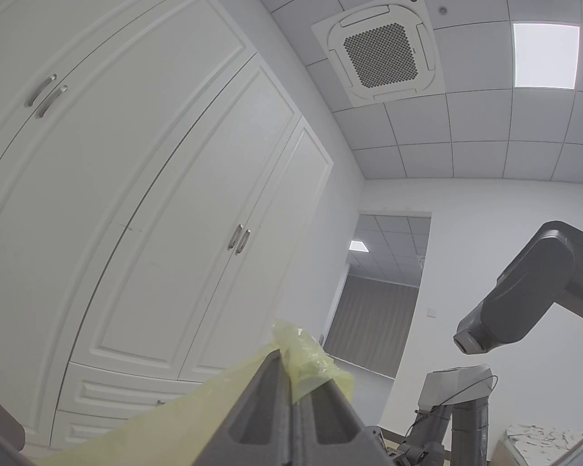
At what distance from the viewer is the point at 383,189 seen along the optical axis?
9.913ft

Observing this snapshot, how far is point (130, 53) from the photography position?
515 millimetres

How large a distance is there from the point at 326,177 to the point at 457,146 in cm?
178.8

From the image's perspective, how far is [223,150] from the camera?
32.74 inches

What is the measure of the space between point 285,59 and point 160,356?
7.455ft

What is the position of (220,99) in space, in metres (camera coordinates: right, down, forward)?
(-0.266, -0.501, 0.791)

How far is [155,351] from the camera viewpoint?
2.242 feet

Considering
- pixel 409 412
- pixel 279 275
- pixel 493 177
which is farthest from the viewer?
pixel 493 177

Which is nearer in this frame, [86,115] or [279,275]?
[86,115]

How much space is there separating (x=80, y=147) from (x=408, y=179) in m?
3.228

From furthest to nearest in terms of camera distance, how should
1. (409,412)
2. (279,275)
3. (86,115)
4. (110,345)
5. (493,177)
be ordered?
(493,177), (409,412), (279,275), (110,345), (86,115)

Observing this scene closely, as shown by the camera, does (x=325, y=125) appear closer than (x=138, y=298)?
No

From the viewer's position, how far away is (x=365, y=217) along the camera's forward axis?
4.176m

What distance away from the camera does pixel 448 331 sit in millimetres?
1873

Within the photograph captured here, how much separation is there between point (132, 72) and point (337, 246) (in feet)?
8.176

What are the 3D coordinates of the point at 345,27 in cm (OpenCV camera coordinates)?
(42.4, -161.3, 145.6)

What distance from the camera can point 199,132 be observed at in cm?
74.8

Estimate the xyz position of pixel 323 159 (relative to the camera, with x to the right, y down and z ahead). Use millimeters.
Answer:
(185, -430, 1345)

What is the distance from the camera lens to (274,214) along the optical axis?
3.542 feet

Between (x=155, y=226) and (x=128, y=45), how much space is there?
581 millimetres

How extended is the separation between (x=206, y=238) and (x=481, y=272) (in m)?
2.466

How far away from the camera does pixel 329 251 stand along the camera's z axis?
8.495ft
